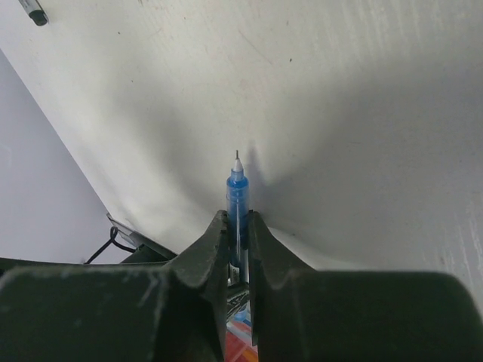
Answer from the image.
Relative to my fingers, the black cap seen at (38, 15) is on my left.
